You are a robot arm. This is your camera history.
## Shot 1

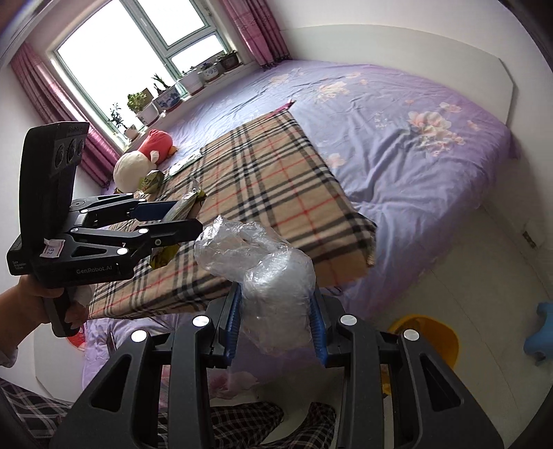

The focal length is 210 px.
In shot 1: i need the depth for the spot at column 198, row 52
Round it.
I'd say 54 inches.
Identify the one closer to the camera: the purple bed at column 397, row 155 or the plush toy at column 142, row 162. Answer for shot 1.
Closer: the purple bed
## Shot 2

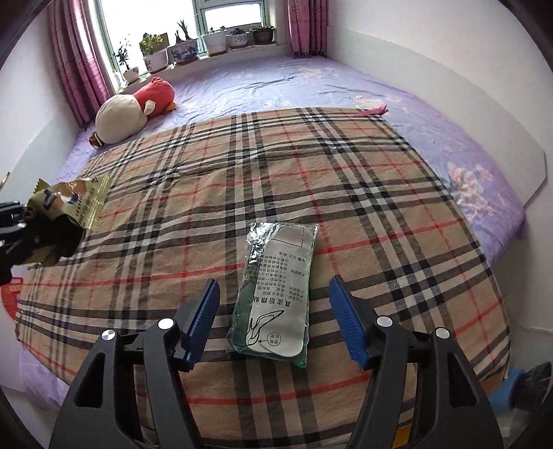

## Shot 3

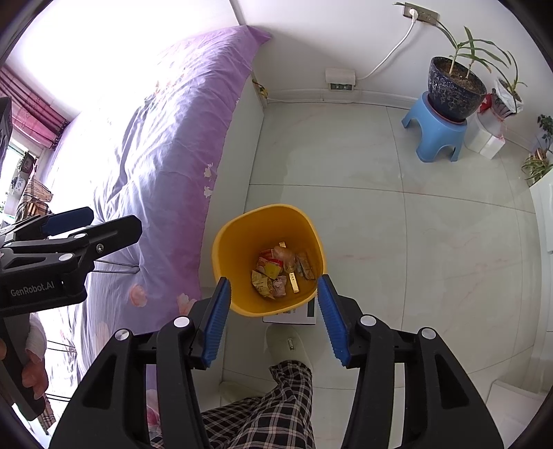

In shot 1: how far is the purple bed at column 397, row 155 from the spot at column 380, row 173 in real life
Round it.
I get 4 inches.
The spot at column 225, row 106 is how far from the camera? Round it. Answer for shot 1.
Approximately 54 inches.
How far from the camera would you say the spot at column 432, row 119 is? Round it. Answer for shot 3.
I'd say 23 inches.
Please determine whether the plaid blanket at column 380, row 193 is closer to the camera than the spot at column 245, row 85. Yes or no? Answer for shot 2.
Yes
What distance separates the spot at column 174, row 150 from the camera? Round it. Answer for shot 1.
Depth: 48 inches.
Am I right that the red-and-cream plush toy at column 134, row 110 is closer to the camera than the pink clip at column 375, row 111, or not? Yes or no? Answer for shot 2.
No
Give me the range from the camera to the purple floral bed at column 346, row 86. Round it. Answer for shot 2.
I'd say 39 inches.
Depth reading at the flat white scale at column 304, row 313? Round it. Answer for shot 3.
I'd estimate 23 inches.
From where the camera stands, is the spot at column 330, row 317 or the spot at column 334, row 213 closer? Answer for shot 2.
the spot at column 330, row 317
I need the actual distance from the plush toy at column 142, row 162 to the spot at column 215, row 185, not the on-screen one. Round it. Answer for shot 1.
That's roughly 43 inches.
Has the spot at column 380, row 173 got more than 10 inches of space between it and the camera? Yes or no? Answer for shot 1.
Yes
